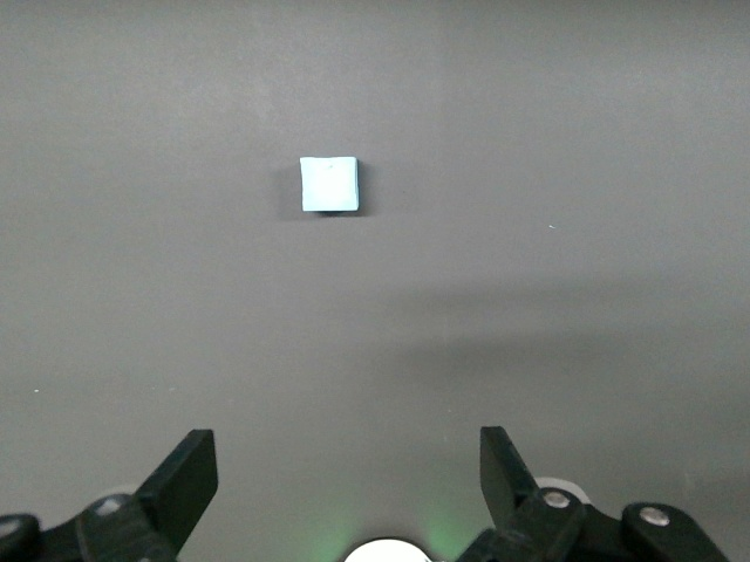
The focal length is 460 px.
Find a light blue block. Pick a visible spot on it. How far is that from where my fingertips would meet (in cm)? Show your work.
Where the fingertips would meet: pixel (350, 457), depth ≈ 16.4 cm
Light blue block: pixel (329, 178), depth ≈ 52.1 cm
Ahead = object depth - fingertip depth = 52.1 - 16.4 = 35.7 cm
Right of the fingertips ≈ -4.6 cm
Down from the fingertips ≈ -18.6 cm
Distance = sqrt(ahead^2 + right^2 + down^2) = sqrt(35.7^2 + (-4.6)^2 + (-18.6)^2) = 40.5 cm
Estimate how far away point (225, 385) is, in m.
0.62
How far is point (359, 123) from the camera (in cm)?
54.3
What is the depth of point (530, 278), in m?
0.59
